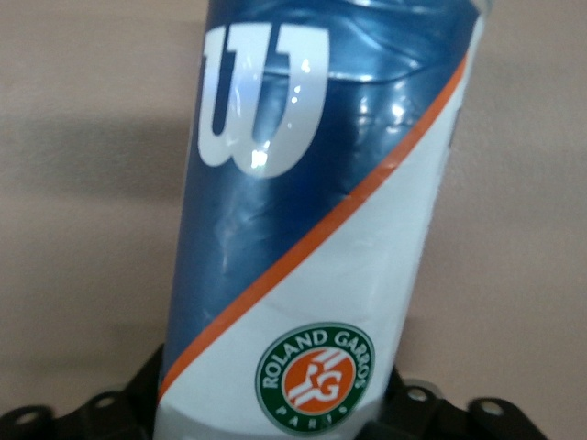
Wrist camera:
distance camera to point (34, 86) ... 13.6 centimeters
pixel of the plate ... Plate not visible
tennis can visible ... Yes
